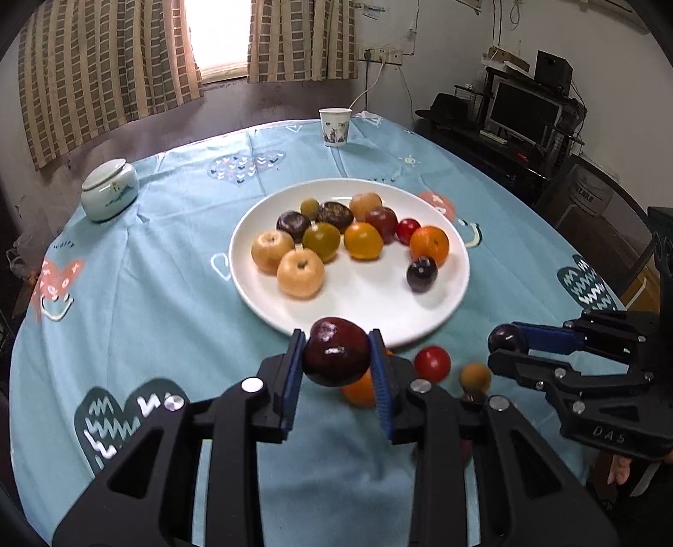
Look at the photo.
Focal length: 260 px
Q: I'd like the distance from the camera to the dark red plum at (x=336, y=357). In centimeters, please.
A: The dark red plum at (x=336, y=357) sits about 10.5 cm away.
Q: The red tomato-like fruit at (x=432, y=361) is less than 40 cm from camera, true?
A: yes
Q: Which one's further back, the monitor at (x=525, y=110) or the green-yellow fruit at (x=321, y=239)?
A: The monitor is further away.
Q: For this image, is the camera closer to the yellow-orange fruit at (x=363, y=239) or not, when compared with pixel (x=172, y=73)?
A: yes
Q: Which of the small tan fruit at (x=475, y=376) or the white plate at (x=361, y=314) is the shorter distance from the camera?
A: It's the small tan fruit.
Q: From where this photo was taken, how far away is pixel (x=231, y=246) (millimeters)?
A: It's about 256 mm away.
